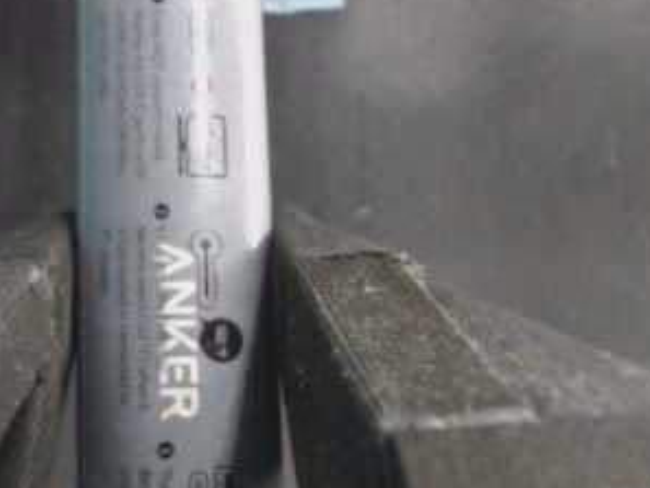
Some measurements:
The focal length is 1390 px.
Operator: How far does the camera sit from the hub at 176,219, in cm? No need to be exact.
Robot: 14 centimetres
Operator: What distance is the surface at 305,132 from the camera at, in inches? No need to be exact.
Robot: 8 inches
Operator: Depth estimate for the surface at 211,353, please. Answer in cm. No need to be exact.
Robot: 14 centimetres
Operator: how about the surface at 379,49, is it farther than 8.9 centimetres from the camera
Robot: Yes
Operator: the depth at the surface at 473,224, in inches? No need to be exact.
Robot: 8 inches
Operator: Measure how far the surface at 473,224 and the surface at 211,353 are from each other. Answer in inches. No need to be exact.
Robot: 3 inches
